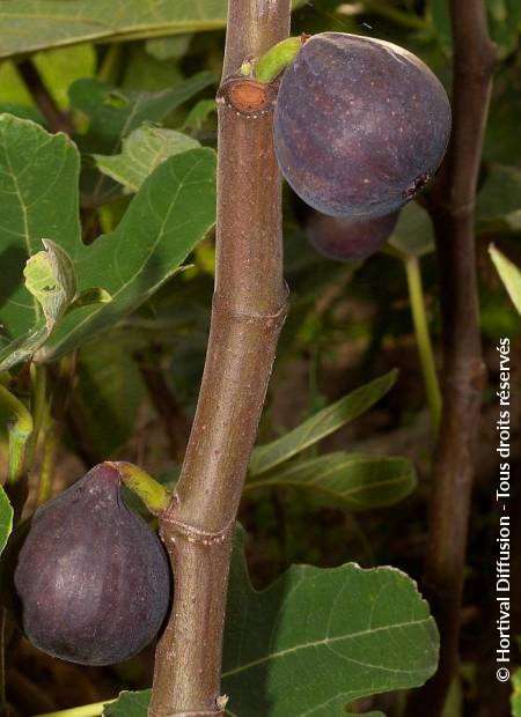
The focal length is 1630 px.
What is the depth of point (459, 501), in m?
0.753
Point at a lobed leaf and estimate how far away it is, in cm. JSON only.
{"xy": [320, 424], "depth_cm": 71.4}
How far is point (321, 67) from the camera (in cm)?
42.1
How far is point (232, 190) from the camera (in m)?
0.431
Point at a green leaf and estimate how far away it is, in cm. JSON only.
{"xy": [317, 641], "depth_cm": 60.0}
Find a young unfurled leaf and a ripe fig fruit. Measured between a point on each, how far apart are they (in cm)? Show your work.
Young unfurled leaf: pixel (51, 281), depth ≈ 45.8 cm
Ripe fig fruit: pixel (90, 575), depth ≈ 46.4 cm
Difference in the image plane ≈ 8.4 cm
Depth difference = 46.4 - 45.8 = 0.6 cm
Straight-line distance = √(difference in the image plane² + depth difference²) = √(8.4² + 0.6²) = 8.4 cm
